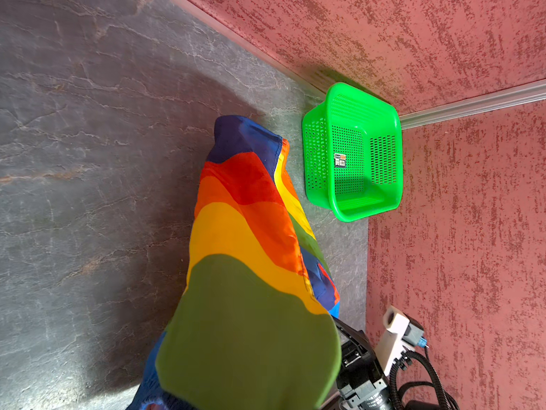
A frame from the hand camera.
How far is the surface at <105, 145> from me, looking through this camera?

11.4 inches, roughly.

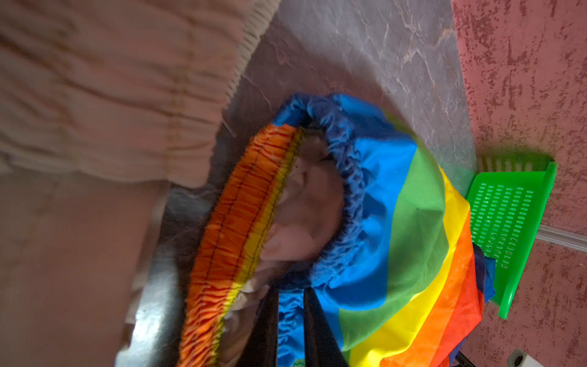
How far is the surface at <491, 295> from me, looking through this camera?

10.7 inches, roughly.

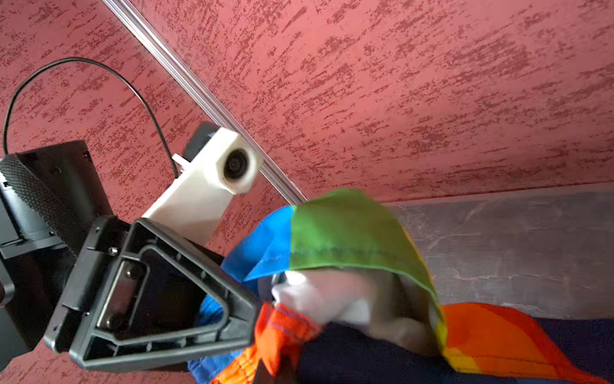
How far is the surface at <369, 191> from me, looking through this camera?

27.4 inches, roughly.

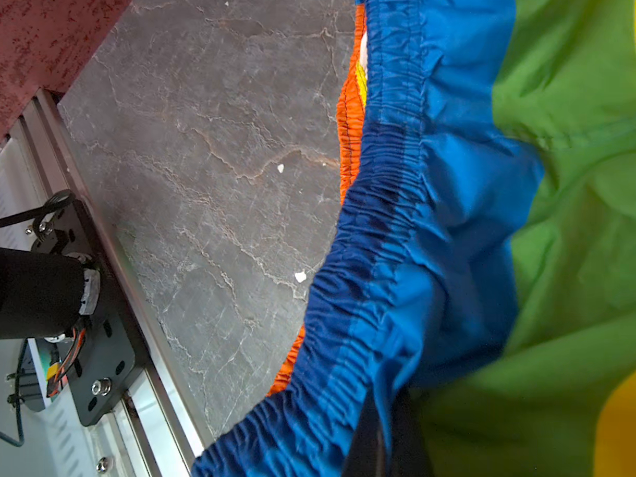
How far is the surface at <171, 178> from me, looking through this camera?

13.3 inches, roughly.

